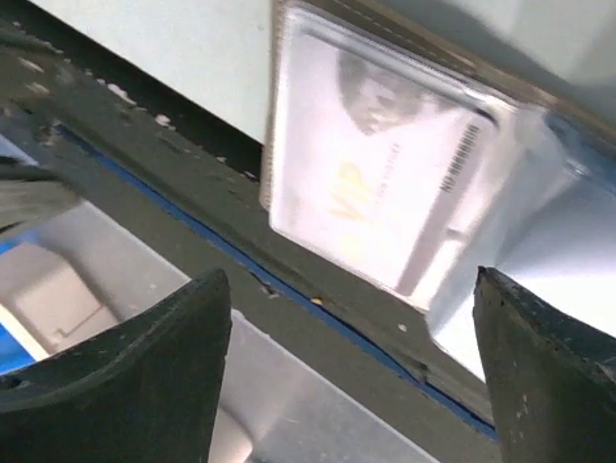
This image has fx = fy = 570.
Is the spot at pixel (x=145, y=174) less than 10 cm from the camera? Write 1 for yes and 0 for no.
0
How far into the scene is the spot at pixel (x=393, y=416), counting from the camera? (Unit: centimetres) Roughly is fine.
Around 28 cm.
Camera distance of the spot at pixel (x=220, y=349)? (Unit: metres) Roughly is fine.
Around 0.14 m.
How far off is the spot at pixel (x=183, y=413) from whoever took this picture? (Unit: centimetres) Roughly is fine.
Around 11 cm.
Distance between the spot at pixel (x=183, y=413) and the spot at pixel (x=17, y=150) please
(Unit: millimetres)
Around 324 mm.
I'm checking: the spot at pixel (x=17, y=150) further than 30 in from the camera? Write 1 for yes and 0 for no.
0
